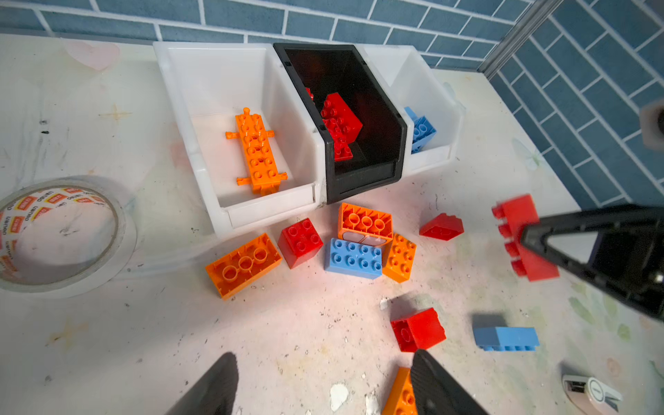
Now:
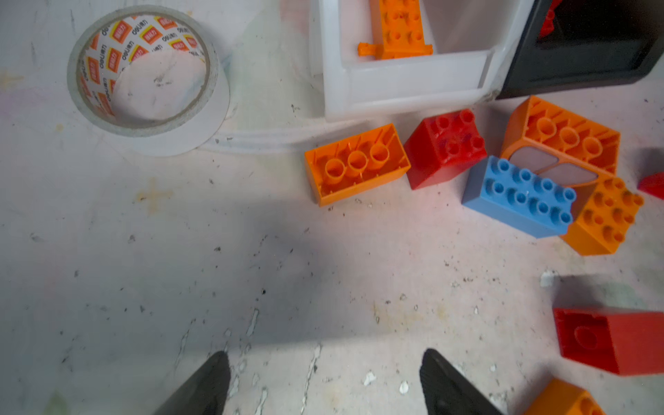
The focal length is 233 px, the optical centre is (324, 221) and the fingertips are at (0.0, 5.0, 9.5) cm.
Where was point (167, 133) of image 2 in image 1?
[82, 280]
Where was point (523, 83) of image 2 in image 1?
[337, 195]
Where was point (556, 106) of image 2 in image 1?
[356, 206]
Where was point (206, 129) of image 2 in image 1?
[118, 265]
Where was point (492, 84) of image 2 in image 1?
[320, 199]
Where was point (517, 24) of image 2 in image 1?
[321, 170]
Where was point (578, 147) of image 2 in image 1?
[372, 226]
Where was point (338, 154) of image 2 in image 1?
[232, 259]
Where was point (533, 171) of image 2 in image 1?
[357, 242]
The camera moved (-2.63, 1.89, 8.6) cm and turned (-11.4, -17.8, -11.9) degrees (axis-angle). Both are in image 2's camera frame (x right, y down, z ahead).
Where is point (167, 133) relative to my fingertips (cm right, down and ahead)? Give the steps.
Match in image 1: (82, 280)
Lens distortion: small, but non-square pixels can throw off triangulation
Depth ≈ 14.5 cm
Right of the camera ≈ -9.8 cm
Down from the camera ≈ -5.2 cm
From the fingertips = (right, down, depth) − fingertips = (-9.8, -5.2, 14.5) − (0.0, 5.0, 9.5) = (-9.8, -10.2, 5.0) cm
Between the fingers? no
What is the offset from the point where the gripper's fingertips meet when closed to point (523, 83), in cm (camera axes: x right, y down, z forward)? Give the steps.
Match in image 1: (337, 195)
Lens distortion: small
Corrected for the turn = (337, 195) rotated by (11.4, 17.8, 11.9) degrees = (427, 154)
Shift in x = 427 − 523 = -96 px
Pixels from centre = 427 − 324 = 103 px
Depth = (focal length × move right − pixels from centre × move ahead) ÷ shift = (233 × (-2.63) − 103 × 8.6) ÷ (-96) = (-612.79 − 885.8) ÷ (-96) = -1498.59 ÷ (-96) = 15.6 cm
Right of the camera ≈ 13.3 cm
Down from the camera ≈ -8.7 cm
From the fingertips = (right, down, depth) − fingertips = (13.3, -8.7, 15.6) − (0.0, 5.0, 9.5) = (13.3, -13.7, 6.1) cm
Between the fingers? no
